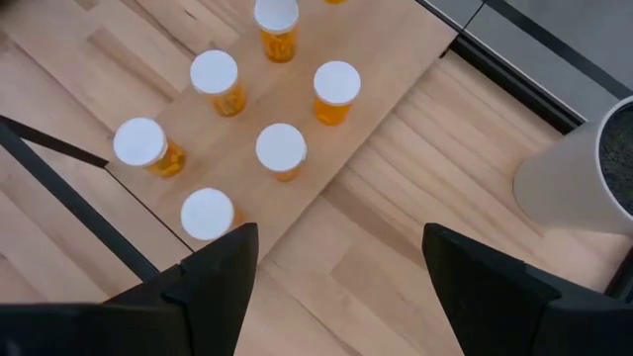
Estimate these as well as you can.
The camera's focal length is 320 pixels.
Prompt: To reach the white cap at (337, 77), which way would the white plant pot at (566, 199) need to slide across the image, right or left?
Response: left

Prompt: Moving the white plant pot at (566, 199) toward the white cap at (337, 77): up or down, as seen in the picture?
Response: up

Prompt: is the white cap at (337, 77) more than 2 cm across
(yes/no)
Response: Yes

